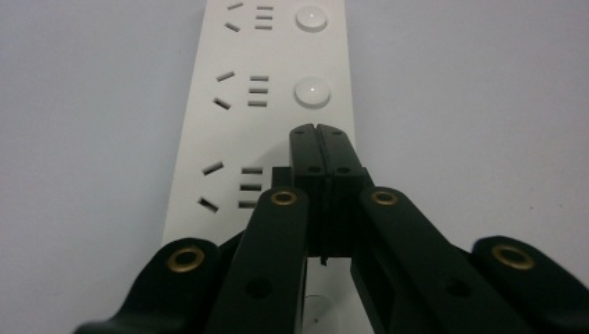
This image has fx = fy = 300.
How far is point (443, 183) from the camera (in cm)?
14.6
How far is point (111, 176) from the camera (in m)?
0.138
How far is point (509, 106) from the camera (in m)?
0.165
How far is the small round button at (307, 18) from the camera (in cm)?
14.5
